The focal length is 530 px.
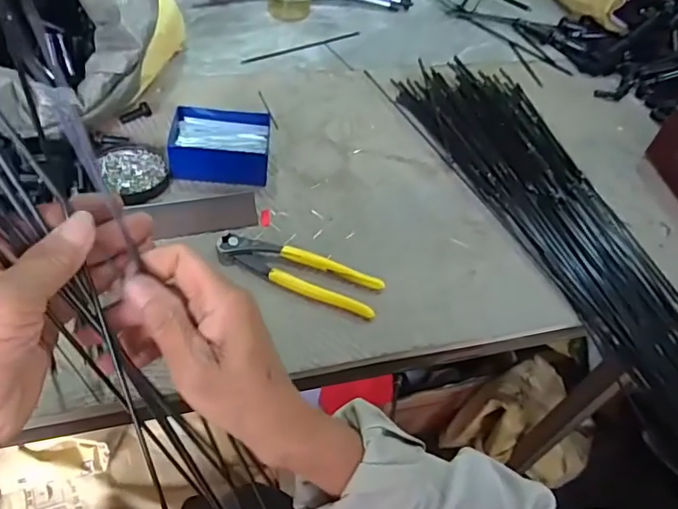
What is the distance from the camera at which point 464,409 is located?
1151 millimetres

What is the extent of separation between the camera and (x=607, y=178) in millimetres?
717

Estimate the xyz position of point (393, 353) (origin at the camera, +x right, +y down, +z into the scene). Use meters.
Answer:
(0.048, 0.090, 0.483)

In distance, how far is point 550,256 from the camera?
593 mm

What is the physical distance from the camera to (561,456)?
108.7 cm

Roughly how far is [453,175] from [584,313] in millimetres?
228

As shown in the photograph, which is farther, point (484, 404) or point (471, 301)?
point (484, 404)

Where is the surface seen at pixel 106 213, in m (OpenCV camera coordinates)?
(-0.114, -0.020, 0.253)

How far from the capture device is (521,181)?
2.192 ft

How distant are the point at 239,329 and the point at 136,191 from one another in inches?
14.67

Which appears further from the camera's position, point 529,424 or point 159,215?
point 529,424

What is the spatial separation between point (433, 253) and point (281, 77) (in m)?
0.367

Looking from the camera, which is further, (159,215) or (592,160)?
(592,160)

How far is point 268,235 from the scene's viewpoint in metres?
0.554

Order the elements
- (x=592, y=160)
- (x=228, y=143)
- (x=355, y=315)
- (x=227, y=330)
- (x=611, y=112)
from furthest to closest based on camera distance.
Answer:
(x=611, y=112), (x=592, y=160), (x=228, y=143), (x=355, y=315), (x=227, y=330)

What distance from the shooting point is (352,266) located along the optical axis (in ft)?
1.823

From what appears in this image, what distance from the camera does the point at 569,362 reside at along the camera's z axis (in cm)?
132.4

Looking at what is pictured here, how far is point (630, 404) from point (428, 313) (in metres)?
0.813

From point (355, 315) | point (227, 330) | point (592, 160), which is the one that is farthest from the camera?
point (592, 160)

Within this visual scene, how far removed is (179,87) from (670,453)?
43.71 inches

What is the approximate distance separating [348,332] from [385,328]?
0.035 metres

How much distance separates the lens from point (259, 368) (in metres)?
0.260

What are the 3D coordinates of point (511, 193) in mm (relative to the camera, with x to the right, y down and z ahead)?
(203, -71, 652)
